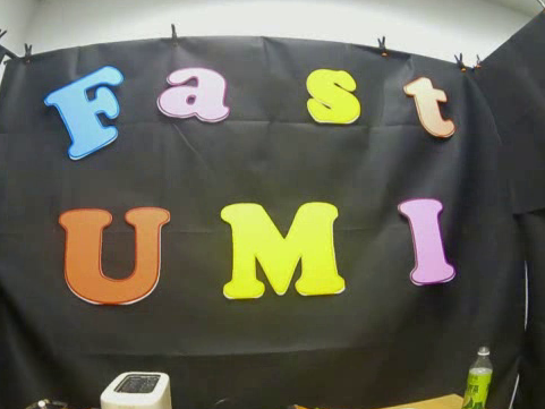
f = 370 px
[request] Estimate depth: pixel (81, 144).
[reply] 98.2 centimetres from the camera.
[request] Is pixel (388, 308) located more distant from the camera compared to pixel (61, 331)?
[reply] Yes.
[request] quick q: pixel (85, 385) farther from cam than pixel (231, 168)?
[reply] No.
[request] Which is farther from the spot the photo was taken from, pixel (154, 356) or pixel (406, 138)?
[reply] Farther: pixel (406, 138)
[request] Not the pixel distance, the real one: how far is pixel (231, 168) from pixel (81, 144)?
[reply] Somewhere around 46.9 centimetres.
